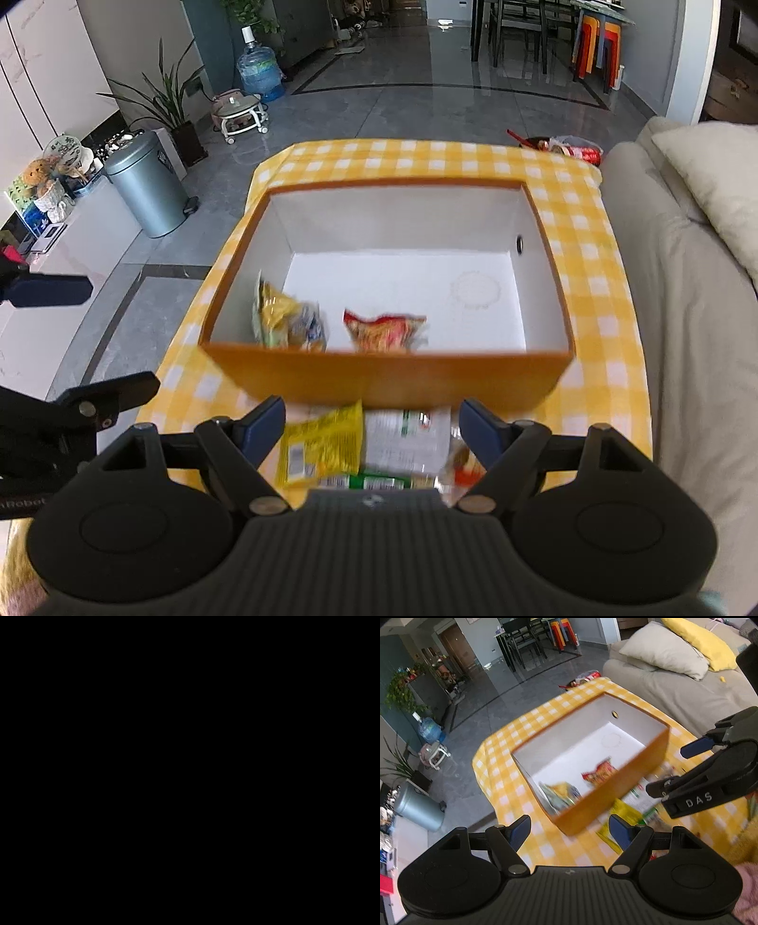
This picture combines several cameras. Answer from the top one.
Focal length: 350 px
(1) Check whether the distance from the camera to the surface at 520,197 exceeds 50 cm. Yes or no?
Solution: No.
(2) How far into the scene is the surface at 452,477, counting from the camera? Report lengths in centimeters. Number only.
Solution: 27.6
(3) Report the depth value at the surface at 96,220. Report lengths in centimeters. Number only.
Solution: 107.2
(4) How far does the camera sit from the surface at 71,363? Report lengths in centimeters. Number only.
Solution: 95.2
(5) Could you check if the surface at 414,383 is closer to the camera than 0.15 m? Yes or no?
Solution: No.
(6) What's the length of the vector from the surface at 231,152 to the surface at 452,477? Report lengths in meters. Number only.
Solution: 1.846
